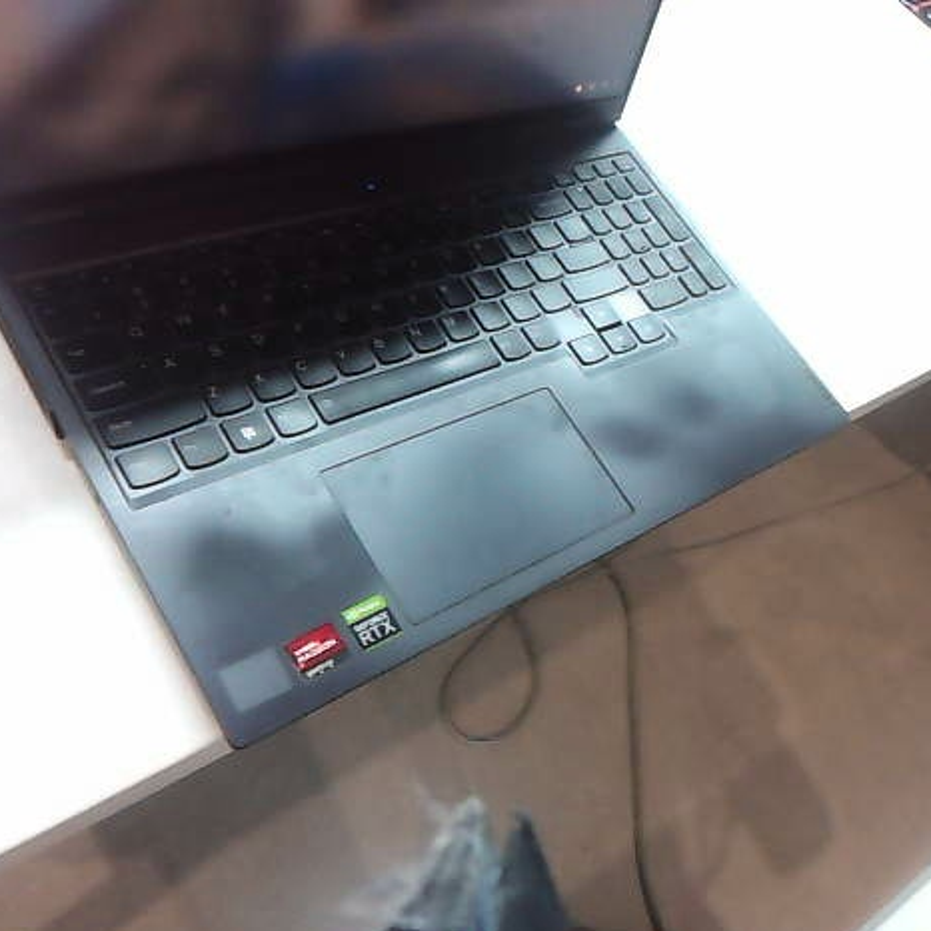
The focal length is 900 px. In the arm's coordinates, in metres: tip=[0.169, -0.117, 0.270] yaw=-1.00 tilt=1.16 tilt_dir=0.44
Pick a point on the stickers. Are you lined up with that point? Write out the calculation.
Stickers: at (310, 652)
Going straight down, the gripper lands: below the picture
Offset right in the picture ≈ -0.026 m
Offset up in the picture ≈ 0.121 m
Picture right, in the arm's axes = (cos(yaw), sin(yaw)) = (cos(-1.00), sin(-1.00)) = (0.540, -0.841)
Picture up, in the arm's axes = (-sin(yaw), cos(yaw)) = (0.841, 0.540)
Move = offset right × picture right + offset up × picture up = -0.026 × (0.540, -0.841) + 0.121 × (0.841, 0.540) = (0.088, 0.087) m
New position = tip + move = (0.169, -0.117) + (0.088, 0.087) = (0.257, -0.030) m
Length of the move = √(0.088² + 0.087²) = 0.124 m
Lined up (within 0.02 m)? 0.124 ≥ 0.02, so no
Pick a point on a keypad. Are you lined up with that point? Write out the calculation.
Keypad: at (356, 298)
Going straight down, the gripper lands: below the picture
Offset right in the picture ≈ -0.038 m
Offset up in the picture ≈ 0.293 m
Picture right, in the arm's axes = (cos(yaw), sin(yaw)) = (cos(-1.00), sin(-1.00)) = (0.540, -0.841)
Picture up, in the arm's axes = (-sin(yaw), cos(yaw)) = (0.841, 0.540)
Move = offset right × picture right + offset up × picture up = -0.038 × (0.540, -0.841) + 0.293 × (0.841, 0.540) = (0.226, 0.190) m
New position = tip + move = (0.169, -0.117) + (0.226, 0.190) = (0.395, 0.073) m
Length of the move = √(0.226² + 0.190²) = 0.295 m
Lined up (within 0.02 m)? 0.295 ≥ 0.02, so no
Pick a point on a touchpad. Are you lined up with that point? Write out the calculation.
Touchpad: at (474, 498)
Going straight down, the gripper lands: below the picture
Offset right in the picture ≈ 0.029 m
Offset up in the picture ≈ 0.200 m
Picture right, in the arm's axes = (cos(yaw), sin(yaw)) = (cos(-1.00), sin(-1.00)) = (0.540, -0.841)
Picture up, in the arm's axes = (-sin(yaw), cos(yaw)) = (0.841, 0.540)
Move = offset right × picture right + offset up × picture up = 0.029 × (0.540, -0.841) + 0.200 × (0.841, 0.540) = (0.184, 0.084) m
New position = tip + move = (0.169, -0.117) + (0.184, 0.084) = (0.353, -0.033) m
Length of the move = √(0.184² + 0.084²) = 0.202 m
Lined up (within 0.02 m)? 0.202 ≥ 0.02, so no
